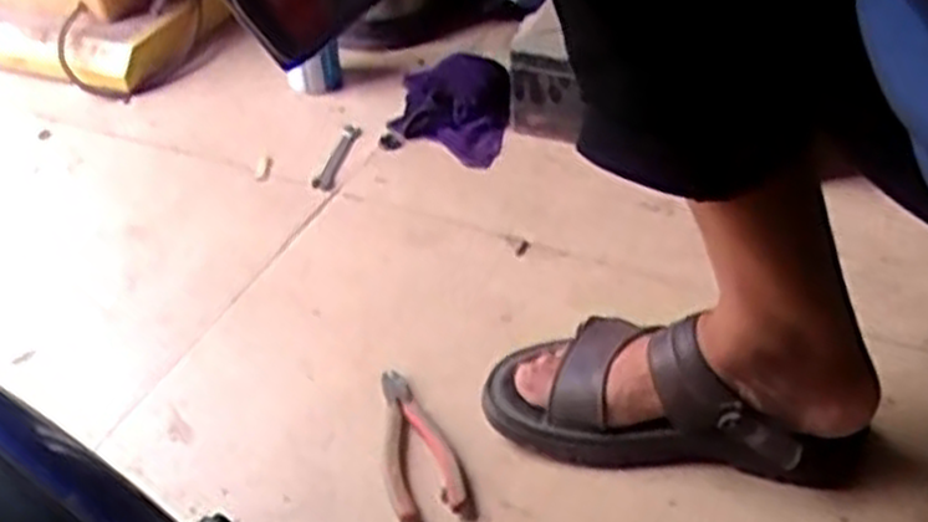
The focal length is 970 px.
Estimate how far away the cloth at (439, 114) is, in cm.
107.7
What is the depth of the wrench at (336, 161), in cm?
105.1
